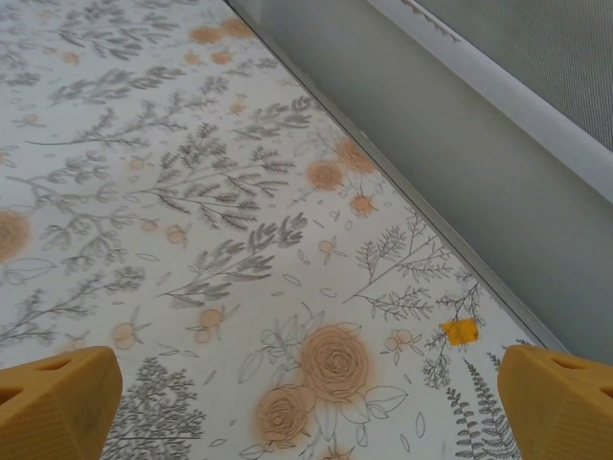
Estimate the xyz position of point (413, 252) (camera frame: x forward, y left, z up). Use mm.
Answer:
(272, -76, -17)

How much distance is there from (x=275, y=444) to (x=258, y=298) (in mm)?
80

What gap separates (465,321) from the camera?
0.249 metres

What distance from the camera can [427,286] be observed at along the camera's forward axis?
25.8cm

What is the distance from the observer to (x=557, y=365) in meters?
0.079

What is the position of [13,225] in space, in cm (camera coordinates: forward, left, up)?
(23.3, 18.3, 0.2)

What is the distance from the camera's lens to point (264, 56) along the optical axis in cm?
36.8

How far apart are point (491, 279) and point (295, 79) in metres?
0.251

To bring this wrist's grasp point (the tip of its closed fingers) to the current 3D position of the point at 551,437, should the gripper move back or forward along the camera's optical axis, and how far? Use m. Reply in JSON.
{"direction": "back", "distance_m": 0.017}

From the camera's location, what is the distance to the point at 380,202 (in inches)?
11.47

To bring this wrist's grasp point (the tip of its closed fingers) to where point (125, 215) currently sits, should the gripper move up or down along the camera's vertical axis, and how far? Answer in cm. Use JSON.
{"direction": "up", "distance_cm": 4.4}

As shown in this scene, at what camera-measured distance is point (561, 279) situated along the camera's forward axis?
292 millimetres

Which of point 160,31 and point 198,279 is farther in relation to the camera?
point 160,31

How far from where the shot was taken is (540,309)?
309mm

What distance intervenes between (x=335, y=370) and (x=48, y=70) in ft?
1.075

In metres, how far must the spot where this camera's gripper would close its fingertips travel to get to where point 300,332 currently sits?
0.136

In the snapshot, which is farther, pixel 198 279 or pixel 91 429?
pixel 198 279

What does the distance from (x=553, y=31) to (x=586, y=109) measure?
6.2cm

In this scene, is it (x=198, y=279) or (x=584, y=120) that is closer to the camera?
(x=198, y=279)

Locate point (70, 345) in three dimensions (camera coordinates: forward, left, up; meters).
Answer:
(0.202, 0.128, -0.063)

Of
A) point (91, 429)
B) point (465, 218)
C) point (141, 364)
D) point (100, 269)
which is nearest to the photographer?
point (91, 429)

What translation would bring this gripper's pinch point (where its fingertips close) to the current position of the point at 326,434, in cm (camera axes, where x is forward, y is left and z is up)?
(10.6, -0.9, -7.5)

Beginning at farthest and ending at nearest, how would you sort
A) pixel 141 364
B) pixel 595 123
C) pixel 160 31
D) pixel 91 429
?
pixel 160 31 > pixel 595 123 > pixel 141 364 > pixel 91 429

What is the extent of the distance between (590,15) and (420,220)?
6.84 inches

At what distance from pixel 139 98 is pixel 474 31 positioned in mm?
286

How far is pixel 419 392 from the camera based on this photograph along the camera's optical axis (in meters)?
0.219

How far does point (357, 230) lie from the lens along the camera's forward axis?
27.4cm
